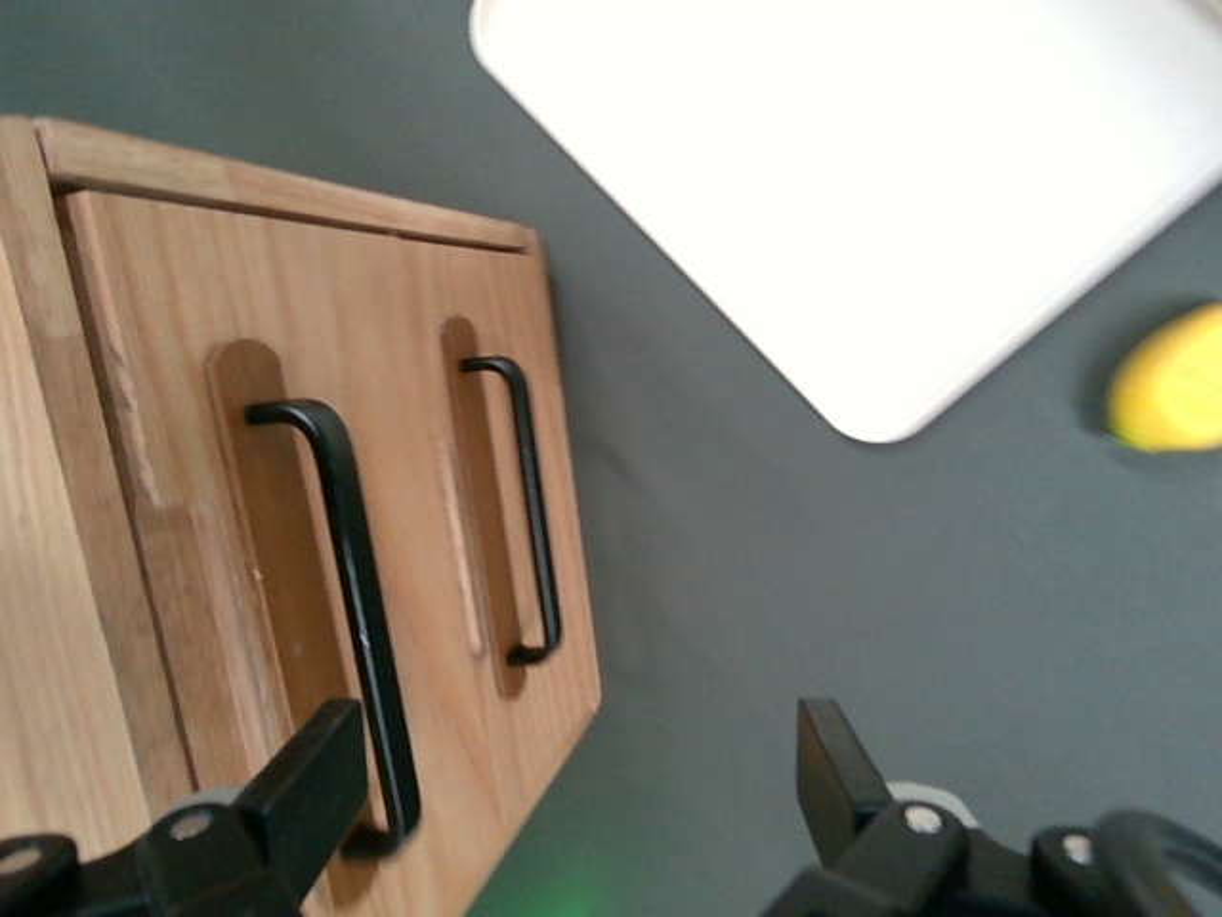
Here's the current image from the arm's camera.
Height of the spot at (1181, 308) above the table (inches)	0.0
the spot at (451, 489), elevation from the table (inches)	6.4
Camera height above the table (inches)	18.4
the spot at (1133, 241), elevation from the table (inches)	0.0
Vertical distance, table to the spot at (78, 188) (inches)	12.4
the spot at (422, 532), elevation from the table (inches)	7.6
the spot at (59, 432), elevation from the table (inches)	13.4
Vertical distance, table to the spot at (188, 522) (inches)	12.3
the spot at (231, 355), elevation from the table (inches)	11.1
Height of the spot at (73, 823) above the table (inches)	13.5
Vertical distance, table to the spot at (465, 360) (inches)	5.1
